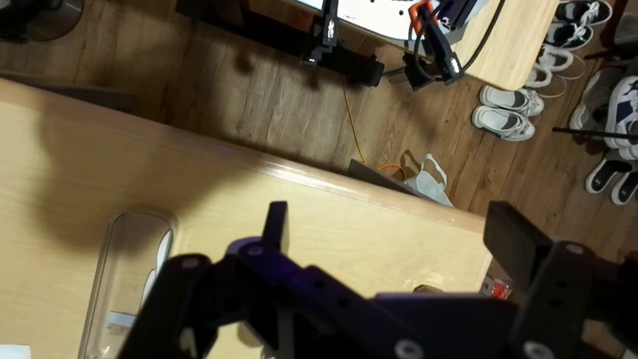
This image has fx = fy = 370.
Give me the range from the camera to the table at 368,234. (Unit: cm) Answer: roughly 57.2cm
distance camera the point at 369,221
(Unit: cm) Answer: roughly 56.7cm
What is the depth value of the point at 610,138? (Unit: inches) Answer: roughly 49.8in
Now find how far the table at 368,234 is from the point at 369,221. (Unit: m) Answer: roughly 0.022m
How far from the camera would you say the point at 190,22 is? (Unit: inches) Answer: roughly 46.6in
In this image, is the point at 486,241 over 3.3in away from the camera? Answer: yes
